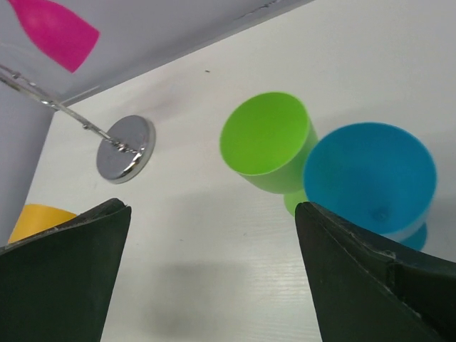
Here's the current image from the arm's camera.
> A box must be placed so both the blue cup at (370, 170) and the green cup at (268, 135) are to its left in the image. Which one should it sit just beside, the blue cup at (370, 170) or the green cup at (268, 135)?
[A] the blue cup [B] the green cup
A
> In the camera's view, should the gripper head left or right to get from the blue cup at (370, 170) to the green cup at (268, 135)?
[A] left [B] right
A
